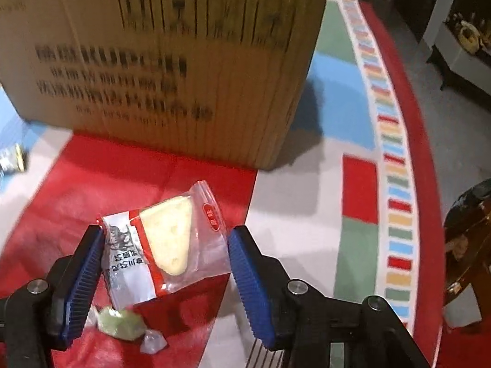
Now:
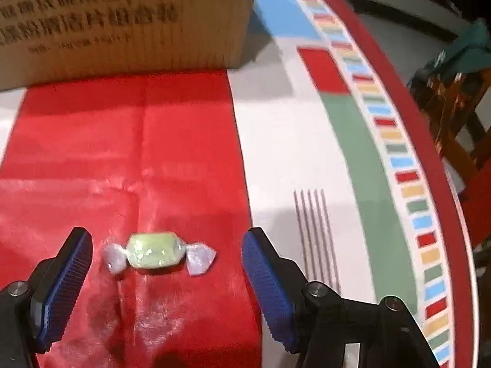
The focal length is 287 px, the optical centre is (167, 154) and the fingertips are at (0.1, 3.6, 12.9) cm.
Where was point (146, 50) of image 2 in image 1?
[180, 139]
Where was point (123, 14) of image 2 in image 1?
[159, 104]
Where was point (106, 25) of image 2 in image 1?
[143, 109]
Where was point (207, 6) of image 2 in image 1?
[243, 115]
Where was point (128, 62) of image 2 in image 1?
[163, 142]
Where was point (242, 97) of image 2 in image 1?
[260, 205]
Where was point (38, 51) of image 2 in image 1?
[83, 111]
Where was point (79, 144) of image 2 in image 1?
[98, 207]
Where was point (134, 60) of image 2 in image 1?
[169, 143]
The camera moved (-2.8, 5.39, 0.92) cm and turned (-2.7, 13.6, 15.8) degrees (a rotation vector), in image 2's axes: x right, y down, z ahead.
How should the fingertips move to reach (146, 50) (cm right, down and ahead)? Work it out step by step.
Same point in image 1: (180, 139)
Lens distortion: small
With the camera's turn undone = (180, 139) rotated by (2.7, -13.6, -15.8) degrees = (105, 132)
Shift in y = 132 − 50 = 82 px
Pixels from centre = 132 − 154 = -22 px
Depth = (focal length × move down − pixels from centre × move ahead) ÷ shift = (287 × 5.39 − (-22) × 0.92) ÷ 82 = (1546.93 − (-20.24)) ÷ 82 = 1567.17 ÷ 82 = 19.1 cm
Right of the camera ≈ -1.5 cm
Down from the camera ≈ -7.3 cm
Offset = (right, down, depth) − fingertips = (-1.5, -7.3, 19.1) − (0.1, 3.6, 12.9) = (-1.6, -10.9, 6.2) cm
Between the fingers? no
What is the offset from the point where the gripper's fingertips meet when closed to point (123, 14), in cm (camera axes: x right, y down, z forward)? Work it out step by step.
Same point in image 1: (159, 104)
Lens distortion: too large to triangulate
Depth ≈ 15.9 cm
Right of the camera ≈ -2.7 cm
Down from the camera ≈ -8.5 cm
Offset = (right, down, depth) − fingertips = (-2.7, -8.5, 15.9) − (0.1, 3.6, 12.9) = (-2.8, -12.1, 3.0) cm
Between the fingers? no
